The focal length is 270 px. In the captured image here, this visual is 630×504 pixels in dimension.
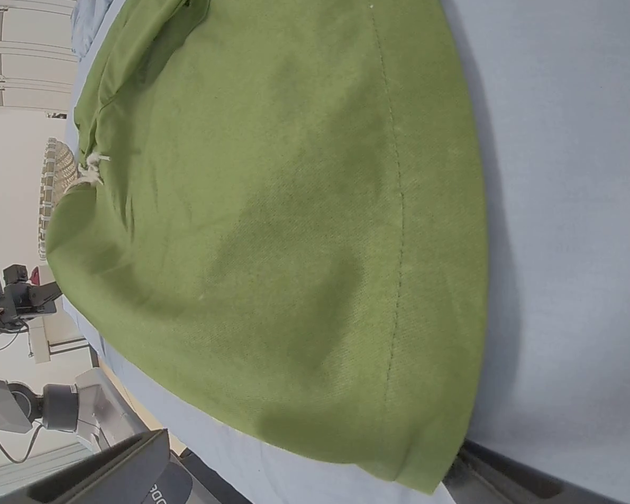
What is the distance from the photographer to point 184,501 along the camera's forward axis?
0.158 m

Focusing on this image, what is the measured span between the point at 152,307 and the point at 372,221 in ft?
0.419

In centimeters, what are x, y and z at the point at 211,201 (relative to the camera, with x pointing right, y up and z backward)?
(-4.9, 2.6, -12.7)

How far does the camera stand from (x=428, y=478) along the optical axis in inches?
2.40

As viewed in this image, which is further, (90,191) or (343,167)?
(90,191)

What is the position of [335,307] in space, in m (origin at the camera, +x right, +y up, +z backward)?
(0.007, -0.017, -0.085)

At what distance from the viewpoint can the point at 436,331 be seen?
0.213ft

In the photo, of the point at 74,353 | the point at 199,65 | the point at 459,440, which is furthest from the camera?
the point at 74,353

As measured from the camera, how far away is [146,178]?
183 millimetres

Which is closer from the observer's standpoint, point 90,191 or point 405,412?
point 405,412

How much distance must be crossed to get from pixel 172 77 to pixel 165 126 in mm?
38

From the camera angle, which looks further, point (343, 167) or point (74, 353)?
point (74, 353)

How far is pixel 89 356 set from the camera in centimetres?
248.2

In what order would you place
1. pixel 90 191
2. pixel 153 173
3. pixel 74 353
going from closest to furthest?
pixel 153 173 < pixel 90 191 < pixel 74 353

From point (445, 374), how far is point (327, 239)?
0.052m

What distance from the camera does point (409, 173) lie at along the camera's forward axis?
7.2 cm

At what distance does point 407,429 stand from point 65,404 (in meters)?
0.554

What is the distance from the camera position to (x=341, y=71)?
86 millimetres

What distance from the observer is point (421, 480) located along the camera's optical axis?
62 mm

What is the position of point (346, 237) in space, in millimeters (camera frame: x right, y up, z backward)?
(10, 5, -84)

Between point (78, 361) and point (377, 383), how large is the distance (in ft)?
12.658

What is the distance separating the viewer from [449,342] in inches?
2.47
